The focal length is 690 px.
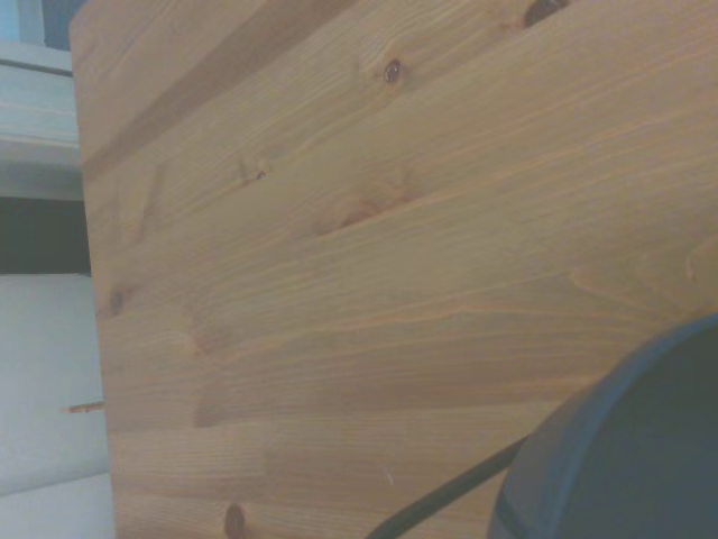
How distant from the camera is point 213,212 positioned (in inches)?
17.32

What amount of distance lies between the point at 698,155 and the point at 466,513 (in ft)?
0.543

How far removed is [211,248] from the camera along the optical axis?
44.2 cm

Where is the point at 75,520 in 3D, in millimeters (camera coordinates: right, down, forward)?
(-752, 663, 1865)

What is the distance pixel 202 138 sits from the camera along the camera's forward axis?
44.9 cm

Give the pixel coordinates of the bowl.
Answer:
[628, 448]

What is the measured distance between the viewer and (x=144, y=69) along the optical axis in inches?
20.08

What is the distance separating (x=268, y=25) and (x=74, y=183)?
5.367ft

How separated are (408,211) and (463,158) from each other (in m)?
0.038

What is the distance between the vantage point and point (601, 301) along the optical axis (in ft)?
0.796

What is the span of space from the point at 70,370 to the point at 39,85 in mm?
808

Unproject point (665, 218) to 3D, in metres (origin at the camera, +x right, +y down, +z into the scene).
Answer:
(0.100, -0.018, 0.226)

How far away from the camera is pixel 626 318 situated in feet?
0.774

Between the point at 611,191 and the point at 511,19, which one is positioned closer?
the point at 611,191

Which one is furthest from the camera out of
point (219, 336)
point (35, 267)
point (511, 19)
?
point (35, 267)

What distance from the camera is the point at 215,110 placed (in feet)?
1.428

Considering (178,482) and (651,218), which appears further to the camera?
(178,482)

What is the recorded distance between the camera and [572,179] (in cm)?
25.1
